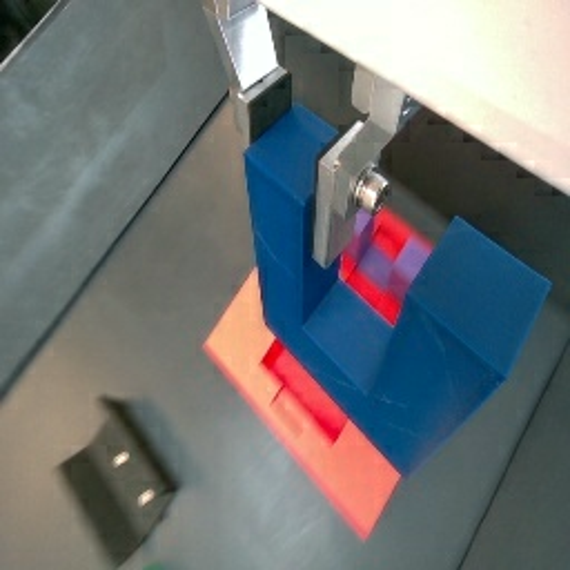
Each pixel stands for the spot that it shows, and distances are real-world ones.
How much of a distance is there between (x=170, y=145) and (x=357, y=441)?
42.1cm

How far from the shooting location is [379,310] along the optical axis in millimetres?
394

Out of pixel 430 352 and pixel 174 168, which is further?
pixel 174 168

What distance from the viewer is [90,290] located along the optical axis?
0.516 metres

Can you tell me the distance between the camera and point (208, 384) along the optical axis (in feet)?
1.480

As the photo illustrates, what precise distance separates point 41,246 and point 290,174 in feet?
1.631

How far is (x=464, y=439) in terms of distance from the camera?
15.27 inches

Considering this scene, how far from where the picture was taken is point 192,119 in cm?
55.0

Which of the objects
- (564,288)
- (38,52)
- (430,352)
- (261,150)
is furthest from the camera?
(38,52)

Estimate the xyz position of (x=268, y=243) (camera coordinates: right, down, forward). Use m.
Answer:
(-0.005, -0.013, 0.151)

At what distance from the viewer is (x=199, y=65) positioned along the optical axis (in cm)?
54.5

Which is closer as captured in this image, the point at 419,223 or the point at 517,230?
the point at 517,230

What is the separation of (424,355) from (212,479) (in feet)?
1.220

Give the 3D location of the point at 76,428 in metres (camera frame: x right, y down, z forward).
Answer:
(-0.272, 0.146, 0.464)

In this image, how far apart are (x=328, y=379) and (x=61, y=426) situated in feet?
1.465

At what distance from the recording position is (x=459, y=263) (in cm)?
10.4

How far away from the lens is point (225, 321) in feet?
1.351

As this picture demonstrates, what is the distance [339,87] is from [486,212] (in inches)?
8.84

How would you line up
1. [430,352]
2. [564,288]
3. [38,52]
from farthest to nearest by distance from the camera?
1. [38,52]
2. [564,288]
3. [430,352]

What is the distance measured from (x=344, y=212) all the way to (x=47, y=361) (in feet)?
1.751

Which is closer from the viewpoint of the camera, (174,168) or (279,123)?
(279,123)

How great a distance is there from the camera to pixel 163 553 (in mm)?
407

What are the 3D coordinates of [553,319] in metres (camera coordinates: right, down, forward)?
(0.323, 0.031, 0.405)
